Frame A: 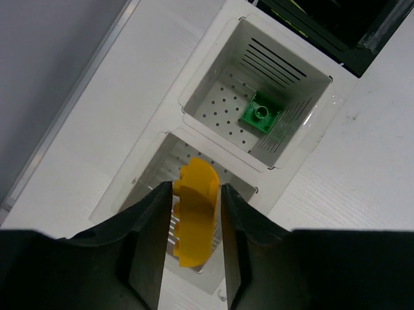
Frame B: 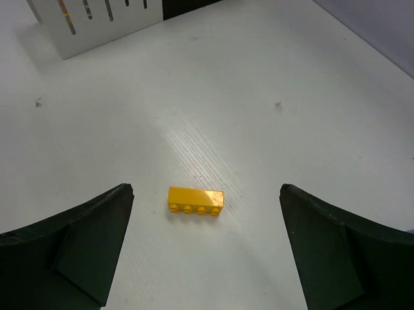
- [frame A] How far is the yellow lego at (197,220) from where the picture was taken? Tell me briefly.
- Maybe 13.6 centimeters.
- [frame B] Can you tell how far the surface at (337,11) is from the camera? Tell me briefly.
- Approximately 53.1 centimeters.
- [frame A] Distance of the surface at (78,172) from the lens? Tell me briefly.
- That's 30.9 centimeters.
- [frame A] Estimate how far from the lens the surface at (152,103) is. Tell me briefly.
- It's about 30.0 centimeters away.
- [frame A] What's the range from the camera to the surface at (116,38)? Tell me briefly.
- It's about 29.6 centimeters away.
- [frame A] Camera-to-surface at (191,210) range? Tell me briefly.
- It's 13.5 centimeters away.
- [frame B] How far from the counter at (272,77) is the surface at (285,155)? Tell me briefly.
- My estimate is 14.4 centimeters.
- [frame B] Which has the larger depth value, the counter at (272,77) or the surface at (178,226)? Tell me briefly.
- The counter at (272,77) is further away.
